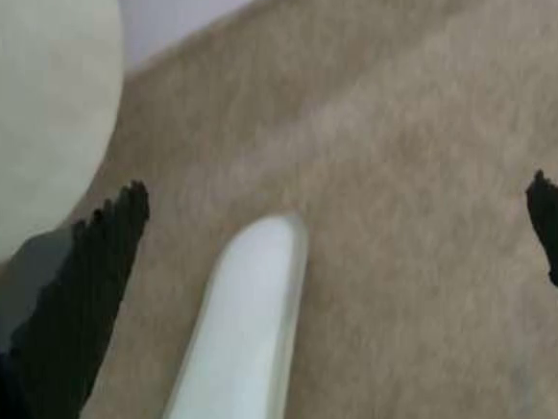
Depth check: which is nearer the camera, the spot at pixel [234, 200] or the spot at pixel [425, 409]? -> spot at pixel [425, 409]
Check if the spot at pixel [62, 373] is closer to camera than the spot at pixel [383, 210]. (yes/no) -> Yes
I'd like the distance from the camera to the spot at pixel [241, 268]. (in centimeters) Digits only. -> 36
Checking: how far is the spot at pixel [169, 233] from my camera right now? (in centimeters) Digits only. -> 43
